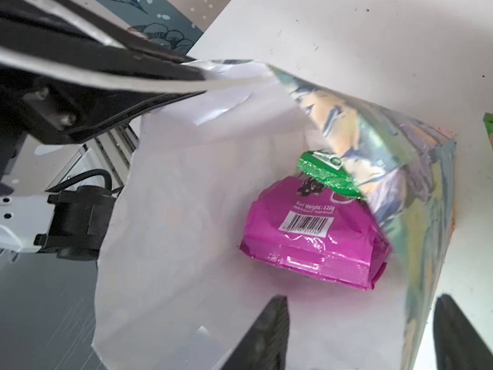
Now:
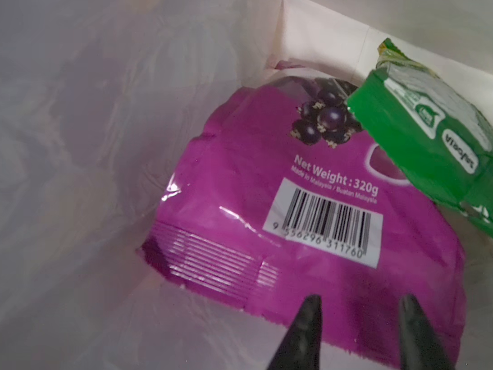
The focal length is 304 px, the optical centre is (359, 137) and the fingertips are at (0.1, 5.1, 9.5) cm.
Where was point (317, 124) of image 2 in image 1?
[311, 187]
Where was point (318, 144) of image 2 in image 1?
[309, 195]
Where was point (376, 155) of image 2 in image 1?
[335, 194]
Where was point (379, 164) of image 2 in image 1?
[336, 197]
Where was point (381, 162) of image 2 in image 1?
[337, 196]
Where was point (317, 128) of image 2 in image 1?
[310, 189]
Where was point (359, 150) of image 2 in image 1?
[328, 194]
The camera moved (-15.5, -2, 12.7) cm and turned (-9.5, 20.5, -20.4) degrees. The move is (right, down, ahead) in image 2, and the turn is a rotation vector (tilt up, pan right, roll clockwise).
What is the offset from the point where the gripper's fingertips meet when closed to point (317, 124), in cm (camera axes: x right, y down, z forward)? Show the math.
Same point in image 1: (311, 187)
Lens distortion: small
Without the rotation = (311, 187) rotated by (9.5, -20.5, 20.4) degrees = (183, 97)
Disparity in x = 183 - 317 = -134 px
Pixels from centre = 183 - 359 = -176 px
Depth = (focal length · move right - pixels from centre · move ahead) / disparity = (304 · (-15.5) - (-176) · 12.7) / (-134) = (-4712 - (-2235.2)) / (-134) = -2476.8 / (-134) = 18.5 cm
Right of the camera = (x - centre x) · depth / focal length = (317 - 359) · 18.5 / 304 = -2.6 cm
Down from the camera = (y - centre y) · depth / focal length = (124 - 137) · 18.5 / 304 = -0.8 cm
From the fingertips = (right, down, depth) - fingertips = (-2.6, -0.8, 18.5) - (0.1, 5.1, 9.5) = (-2.7, -5.9, 9.0) cm
Is that point where the fingertips would close? no
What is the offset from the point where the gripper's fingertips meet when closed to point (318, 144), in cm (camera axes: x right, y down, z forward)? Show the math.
Same point in image 1: (309, 195)
Lens distortion: small
Without the rotation = (309, 195) rotated by (9.5, -20.5, 20.4) degrees = (177, 104)
Disparity in x = 177 - 318 = -141 px
Pixels from centre = 177 - 359 = -182 px
Depth = (focal length · move right - pixels from centre · move ahead) / disparity = (304 · (-15.5) - (-182) · 12.7) / (-141) = (-4712 - (-2311.4)) / (-141) = -2400.6 / (-141) = 17.0 cm
Right of the camera = (x - centre x) · depth / focal length = (318 - 359) · 17.0 / 304 = -2.3 cm
Down from the camera = (y - centre y) · depth / focal length = (144 - 137) · 17.0 / 304 = 0.4 cm
From the fingertips = (right, down, depth) - fingertips = (-2.3, 0.4, 17.0) - (0.1, 5.1, 9.5) = (-2.4, -4.7, 7.5) cm
Is that point where the fingertips would close? no
